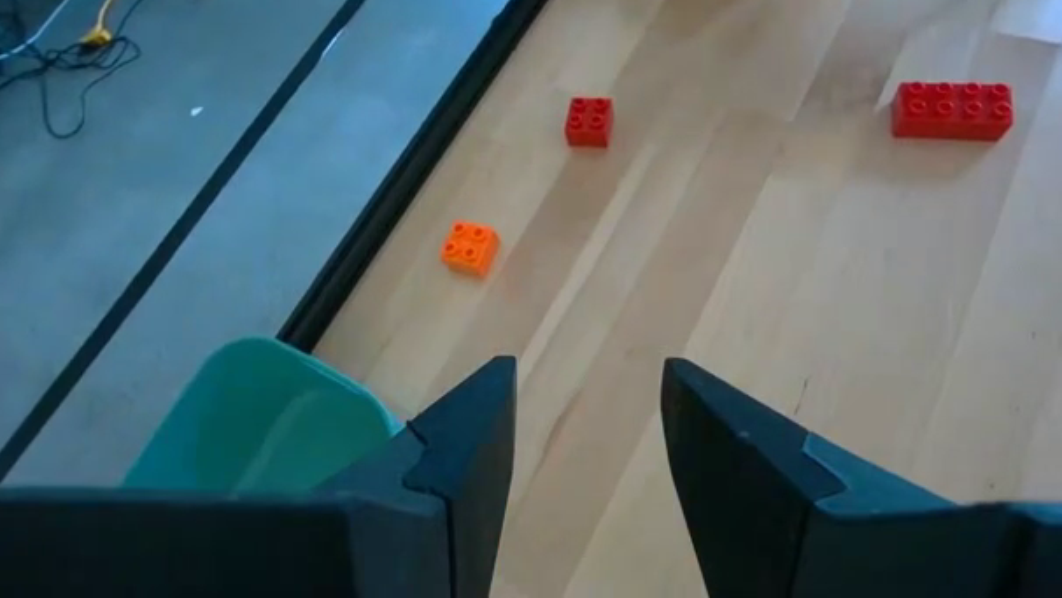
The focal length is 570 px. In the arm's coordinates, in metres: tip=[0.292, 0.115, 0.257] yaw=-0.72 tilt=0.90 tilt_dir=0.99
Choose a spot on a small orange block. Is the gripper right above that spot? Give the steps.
Small orange block: pixel (468, 249)
Where the gripper would land: (636, 545)
Offset right in the picture ≈ -0.100 m
Offset up in the picture ≈ 0.194 m
Picture right, in the arm's axes = (cos(yaw), sin(yaw)) = (cos(-0.72), sin(-0.72)) = (0.752, -0.659)
Picture up, in the arm's axes = (-sin(yaw), cos(yaw)) = (0.659, 0.752)
Move = offset right · picture right + offset up · picture up = -0.100 · (0.752, -0.659) + 0.194 · (0.659, 0.752) = (0.053, 0.212) m
Goal = tip + move = (0.292, 0.115) + (0.053, 0.212) = (0.345, 0.327) m
Distance to move = √(0.053² + 0.212²) = 0.219 m
Lined up (within 0.02 m)? 0.219 ≥ 0.02, so no
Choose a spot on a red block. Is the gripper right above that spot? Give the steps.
Red block: pixel (940, 109)
Where the gripper would land: (636, 545)
Offset right in the picture ≈ 0.228 m
Offset up in the picture ≈ 0.256 m
Picture right, in the arm's axes = (cos(yaw), sin(yaw)) = (cos(-0.72), sin(-0.72)) = (0.752, -0.659)
Picture up, in the arm's axes = (-sin(yaw), cos(yaw)) = (0.659, 0.752)
Move = offset right · picture right + offset up · picture up = 0.228 · (0.752, -0.659) + 0.256 · (0.659, 0.752) = (0.340, 0.042) m
Goal = tip + move = (0.292, 0.115) + (0.340, 0.042) = (0.632, 0.157) m
Distance to move = √(0.340² + 0.042²) = 0.343 m
Lined up (within 0.02 m)? 0.343 ≥ 0.02, so no
